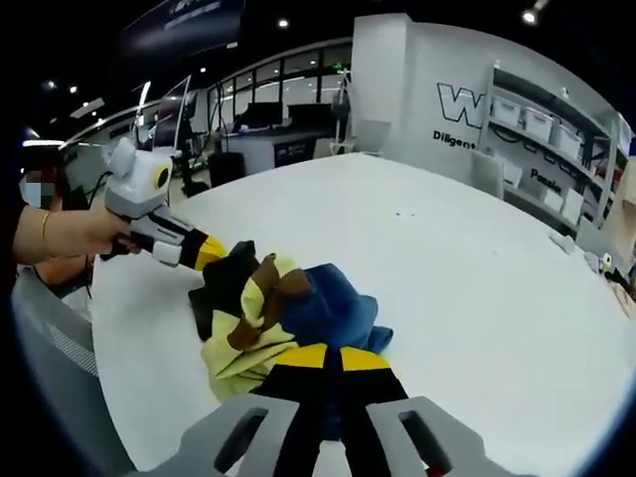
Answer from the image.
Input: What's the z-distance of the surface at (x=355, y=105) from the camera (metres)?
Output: 2.04 metres
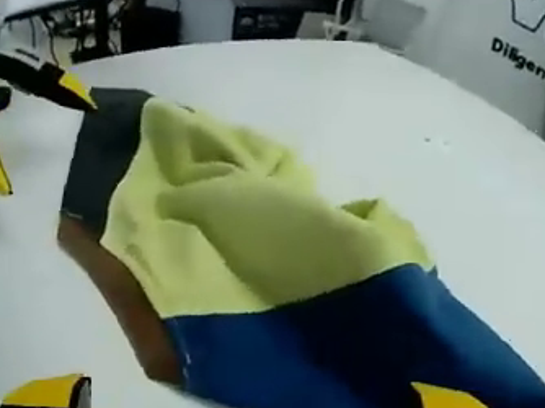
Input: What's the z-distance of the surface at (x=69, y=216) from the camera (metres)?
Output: 0.23 metres
